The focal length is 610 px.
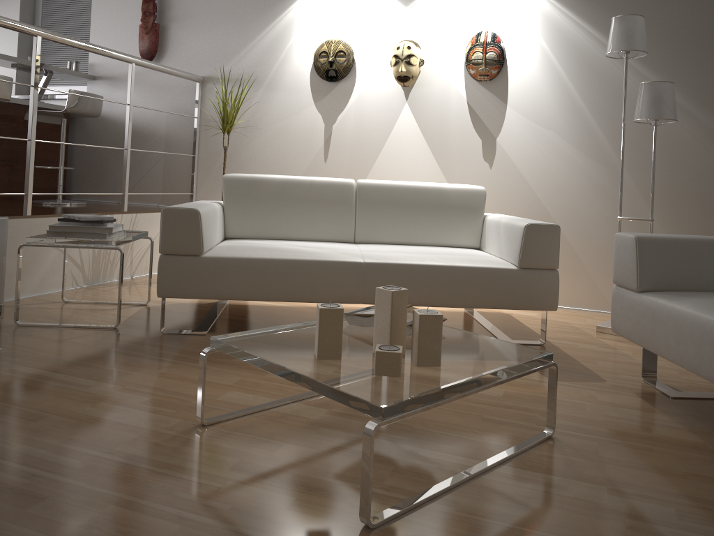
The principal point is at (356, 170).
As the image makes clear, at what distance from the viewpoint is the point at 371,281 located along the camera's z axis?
267 centimetres

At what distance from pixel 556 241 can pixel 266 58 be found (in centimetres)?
273

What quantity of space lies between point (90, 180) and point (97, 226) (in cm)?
254

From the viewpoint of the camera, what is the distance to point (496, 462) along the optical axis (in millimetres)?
1596

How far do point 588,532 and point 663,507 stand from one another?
248 millimetres

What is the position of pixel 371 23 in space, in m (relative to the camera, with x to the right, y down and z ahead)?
(0.11, -1.04, 4.34)

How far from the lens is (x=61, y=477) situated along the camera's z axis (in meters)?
1.43

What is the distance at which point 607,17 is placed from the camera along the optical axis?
3.78 m

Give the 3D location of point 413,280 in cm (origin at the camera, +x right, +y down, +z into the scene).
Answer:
(25, 49, 268)

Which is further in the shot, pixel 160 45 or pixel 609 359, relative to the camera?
pixel 160 45

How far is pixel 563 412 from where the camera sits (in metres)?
2.00

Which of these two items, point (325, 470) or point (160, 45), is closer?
point (325, 470)

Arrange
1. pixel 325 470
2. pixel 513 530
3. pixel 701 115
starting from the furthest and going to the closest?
pixel 701 115 → pixel 325 470 → pixel 513 530

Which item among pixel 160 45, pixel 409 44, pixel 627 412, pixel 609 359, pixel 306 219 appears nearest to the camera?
pixel 627 412

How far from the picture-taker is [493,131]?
4.01 meters

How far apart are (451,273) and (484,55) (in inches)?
70.6

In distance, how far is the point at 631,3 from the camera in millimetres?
3738

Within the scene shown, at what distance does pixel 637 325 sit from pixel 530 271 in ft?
1.98

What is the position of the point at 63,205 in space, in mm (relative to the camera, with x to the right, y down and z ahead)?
(-2121, 255, 4417)

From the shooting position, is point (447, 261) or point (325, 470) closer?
point (325, 470)

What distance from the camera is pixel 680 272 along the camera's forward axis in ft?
7.27

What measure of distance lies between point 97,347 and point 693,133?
3363mm

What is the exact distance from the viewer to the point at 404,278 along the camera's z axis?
8.79 ft
